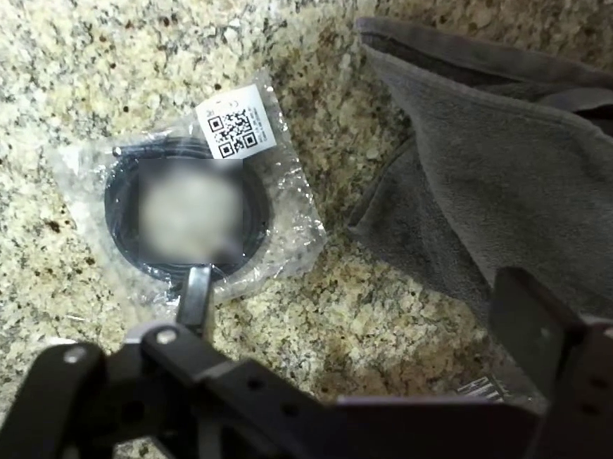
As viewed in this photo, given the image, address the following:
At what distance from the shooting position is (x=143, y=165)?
385mm

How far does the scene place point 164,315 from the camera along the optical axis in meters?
0.45

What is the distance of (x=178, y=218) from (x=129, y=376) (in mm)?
330

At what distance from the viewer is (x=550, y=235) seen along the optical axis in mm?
401

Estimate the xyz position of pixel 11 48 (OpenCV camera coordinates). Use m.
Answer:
(-0.224, -0.139, 0.377)

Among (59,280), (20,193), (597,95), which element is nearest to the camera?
(597,95)

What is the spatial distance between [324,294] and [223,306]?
90 mm

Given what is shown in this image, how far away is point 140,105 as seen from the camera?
0.40 metres

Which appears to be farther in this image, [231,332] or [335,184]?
[231,332]

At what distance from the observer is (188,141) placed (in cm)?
38.4

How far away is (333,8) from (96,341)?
1.144 ft

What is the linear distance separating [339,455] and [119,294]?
0.41 metres

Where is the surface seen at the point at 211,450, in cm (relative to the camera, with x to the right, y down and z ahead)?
(-1.8, 4.2, 9.5)

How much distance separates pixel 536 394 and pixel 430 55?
29.0 cm

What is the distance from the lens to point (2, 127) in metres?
0.40

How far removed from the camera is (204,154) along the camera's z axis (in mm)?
384

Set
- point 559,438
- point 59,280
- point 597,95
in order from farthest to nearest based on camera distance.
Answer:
1. point 59,280
2. point 597,95
3. point 559,438

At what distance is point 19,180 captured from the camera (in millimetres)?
409

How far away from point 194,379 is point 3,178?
0.40m

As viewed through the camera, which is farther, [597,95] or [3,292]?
[3,292]

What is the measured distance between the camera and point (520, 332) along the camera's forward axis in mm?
150

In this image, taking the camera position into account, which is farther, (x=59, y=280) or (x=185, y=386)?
(x=59, y=280)

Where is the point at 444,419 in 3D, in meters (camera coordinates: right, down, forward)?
(0.024, 0.034, 0.094)
